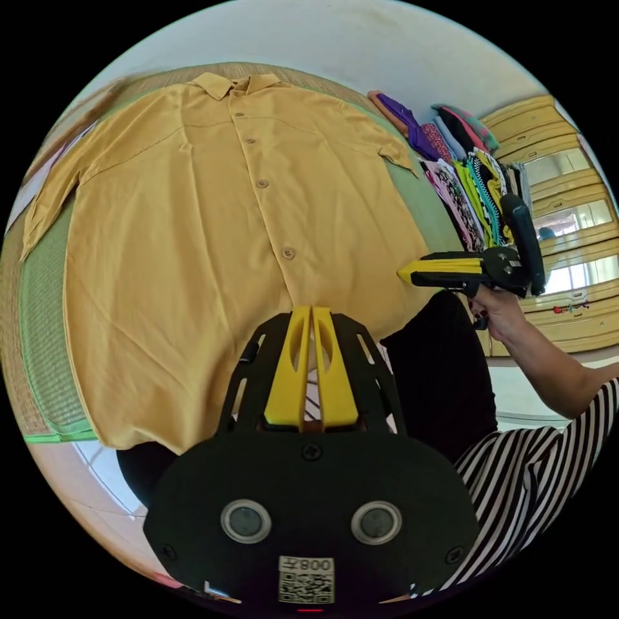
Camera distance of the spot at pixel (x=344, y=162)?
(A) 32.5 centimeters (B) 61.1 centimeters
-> (A) 32.5 centimeters
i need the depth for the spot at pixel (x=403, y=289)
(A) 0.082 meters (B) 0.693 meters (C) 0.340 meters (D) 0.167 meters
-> (C) 0.340 meters
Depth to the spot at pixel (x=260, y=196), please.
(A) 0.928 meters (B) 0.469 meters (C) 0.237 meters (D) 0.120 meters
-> (C) 0.237 meters
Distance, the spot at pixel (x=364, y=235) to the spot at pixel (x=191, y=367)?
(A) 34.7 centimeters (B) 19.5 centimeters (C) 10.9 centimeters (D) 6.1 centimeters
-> (A) 34.7 centimeters
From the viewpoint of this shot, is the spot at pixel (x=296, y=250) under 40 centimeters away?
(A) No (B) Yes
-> (B) Yes
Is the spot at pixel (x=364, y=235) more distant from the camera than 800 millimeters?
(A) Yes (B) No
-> (B) No
